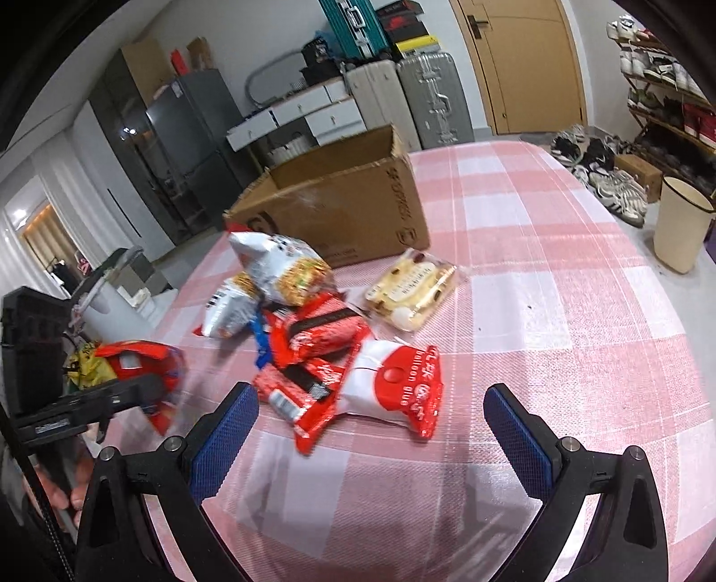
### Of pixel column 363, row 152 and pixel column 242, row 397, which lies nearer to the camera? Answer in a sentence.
Between pixel column 363, row 152 and pixel column 242, row 397, the one more in the foreground is pixel column 242, row 397.

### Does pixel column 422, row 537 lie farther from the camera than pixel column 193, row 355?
Nope.

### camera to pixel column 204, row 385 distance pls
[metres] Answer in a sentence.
The distance from the camera to pixel column 204, row 385 is 0.244 metres.

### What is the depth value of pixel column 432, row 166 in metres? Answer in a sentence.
Pixel column 432, row 166 appears at a camera distance of 0.407 metres.

